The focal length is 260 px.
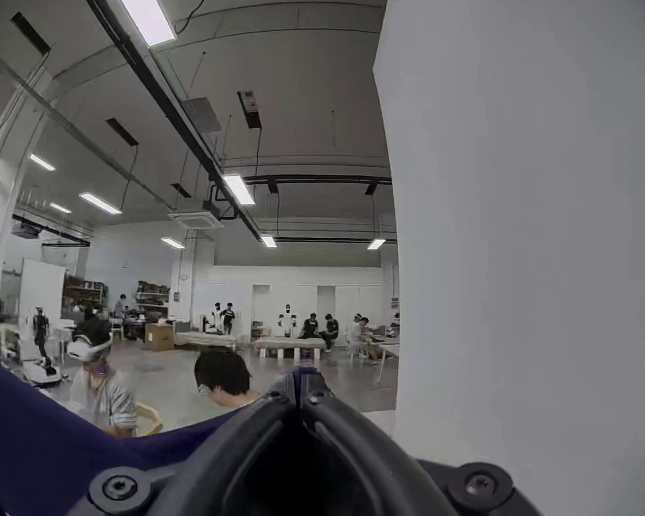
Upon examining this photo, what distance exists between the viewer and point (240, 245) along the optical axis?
8.705 m

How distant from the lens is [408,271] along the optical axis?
1.158 m

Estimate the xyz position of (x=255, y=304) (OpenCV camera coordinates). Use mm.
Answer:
(-2212, 1538, 8283)

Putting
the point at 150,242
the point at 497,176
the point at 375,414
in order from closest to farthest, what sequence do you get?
the point at 497,176 → the point at 375,414 → the point at 150,242

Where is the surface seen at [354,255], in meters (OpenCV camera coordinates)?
(1.098, -0.081, 8.946)

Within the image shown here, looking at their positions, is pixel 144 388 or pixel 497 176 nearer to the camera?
pixel 497 176

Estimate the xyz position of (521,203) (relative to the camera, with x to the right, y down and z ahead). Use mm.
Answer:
(430, -119, 449)

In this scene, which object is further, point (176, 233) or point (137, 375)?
point (176, 233)

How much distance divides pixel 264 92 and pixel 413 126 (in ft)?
14.281

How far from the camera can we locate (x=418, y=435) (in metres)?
0.830

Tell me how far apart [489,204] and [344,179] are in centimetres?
420.2

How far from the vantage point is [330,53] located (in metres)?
3.403

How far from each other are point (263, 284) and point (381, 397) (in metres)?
5.681

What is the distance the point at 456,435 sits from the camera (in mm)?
584

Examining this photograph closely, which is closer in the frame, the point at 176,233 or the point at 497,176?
the point at 497,176

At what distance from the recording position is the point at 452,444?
59.2 centimetres

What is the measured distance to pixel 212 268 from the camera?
841.8cm

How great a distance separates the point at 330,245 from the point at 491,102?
27.818 feet

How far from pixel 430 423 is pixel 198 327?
28.107ft

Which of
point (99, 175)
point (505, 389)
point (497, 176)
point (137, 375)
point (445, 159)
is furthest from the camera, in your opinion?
point (99, 175)

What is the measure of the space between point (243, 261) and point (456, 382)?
8532 millimetres

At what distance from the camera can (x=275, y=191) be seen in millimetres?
8146

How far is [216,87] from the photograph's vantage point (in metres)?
3.932
